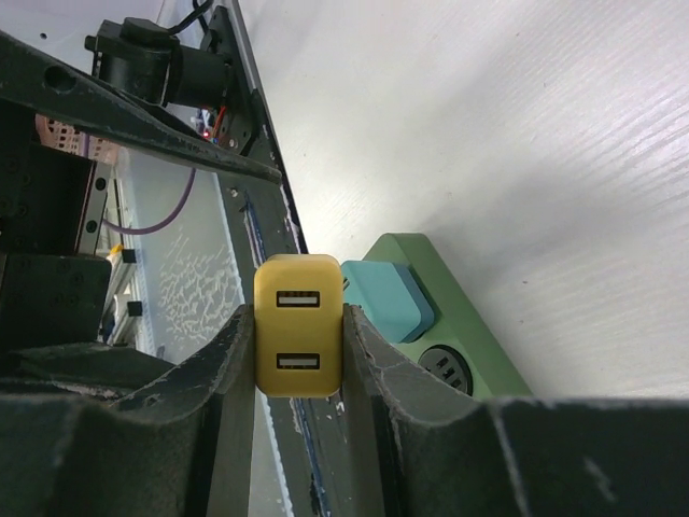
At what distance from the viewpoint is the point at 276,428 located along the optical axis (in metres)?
0.441

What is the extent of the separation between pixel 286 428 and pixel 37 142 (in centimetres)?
32.8

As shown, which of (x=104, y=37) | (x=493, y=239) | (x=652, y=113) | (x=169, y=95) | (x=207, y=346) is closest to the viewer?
(x=207, y=346)

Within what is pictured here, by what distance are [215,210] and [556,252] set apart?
415mm

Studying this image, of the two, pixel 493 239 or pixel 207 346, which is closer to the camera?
pixel 207 346

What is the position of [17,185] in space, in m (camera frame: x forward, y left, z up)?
(0.160, 0.120, 0.027)

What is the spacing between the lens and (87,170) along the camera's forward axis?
197 millimetres

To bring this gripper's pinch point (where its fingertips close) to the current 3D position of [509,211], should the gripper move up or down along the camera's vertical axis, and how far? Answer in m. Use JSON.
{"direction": "up", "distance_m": 0.042}

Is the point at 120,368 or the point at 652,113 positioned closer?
the point at 120,368

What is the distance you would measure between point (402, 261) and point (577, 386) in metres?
0.108

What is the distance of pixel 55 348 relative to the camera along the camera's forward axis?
0.184 meters

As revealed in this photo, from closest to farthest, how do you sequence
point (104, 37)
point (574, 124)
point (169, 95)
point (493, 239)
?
point (574, 124), point (493, 239), point (104, 37), point (169, 95)

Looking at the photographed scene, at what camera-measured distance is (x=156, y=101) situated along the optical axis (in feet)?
1.512

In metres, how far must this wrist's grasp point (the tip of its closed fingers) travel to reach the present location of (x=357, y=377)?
0.061

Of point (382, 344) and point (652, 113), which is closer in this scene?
point (382, 344)

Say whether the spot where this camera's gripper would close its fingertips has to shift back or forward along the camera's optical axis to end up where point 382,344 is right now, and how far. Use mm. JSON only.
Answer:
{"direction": "back", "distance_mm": 41}

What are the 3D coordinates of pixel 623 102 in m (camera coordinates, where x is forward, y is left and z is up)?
(0.216, -0.123, 0.069)

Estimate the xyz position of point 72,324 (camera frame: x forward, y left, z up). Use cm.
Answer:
(19.4, 12.0, -2.9)

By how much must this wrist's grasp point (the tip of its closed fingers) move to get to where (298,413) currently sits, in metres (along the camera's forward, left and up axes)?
(0.260, 0.026, -0.119)

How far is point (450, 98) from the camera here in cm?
28.9

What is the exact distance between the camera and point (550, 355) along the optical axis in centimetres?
24.0

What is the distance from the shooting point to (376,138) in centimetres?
34.0

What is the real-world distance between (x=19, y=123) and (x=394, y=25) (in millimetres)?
254

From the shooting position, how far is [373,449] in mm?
68

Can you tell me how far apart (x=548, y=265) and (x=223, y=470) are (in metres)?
0.211

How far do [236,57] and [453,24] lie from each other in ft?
0.977

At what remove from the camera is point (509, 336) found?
10.10 inches
